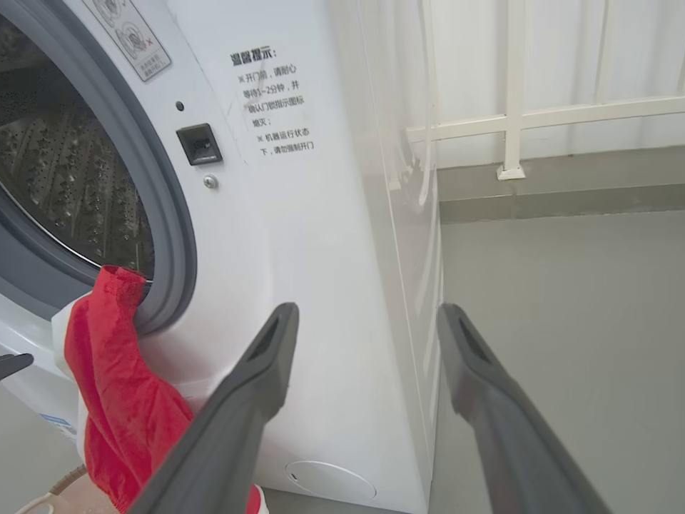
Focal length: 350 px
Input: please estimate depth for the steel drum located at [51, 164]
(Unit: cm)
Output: About 49.5 centimetres from the camera.
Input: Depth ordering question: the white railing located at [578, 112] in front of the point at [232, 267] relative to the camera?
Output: Nope.
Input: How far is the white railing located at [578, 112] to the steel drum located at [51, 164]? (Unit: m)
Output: Around 1.000 metres.
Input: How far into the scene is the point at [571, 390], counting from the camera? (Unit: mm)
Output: I'd estimate 482 millimetres.
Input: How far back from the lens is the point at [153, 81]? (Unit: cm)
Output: Its depth is about 18.1 centimetres.
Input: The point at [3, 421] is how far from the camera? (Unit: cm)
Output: Depth: 69.7 centimetres.
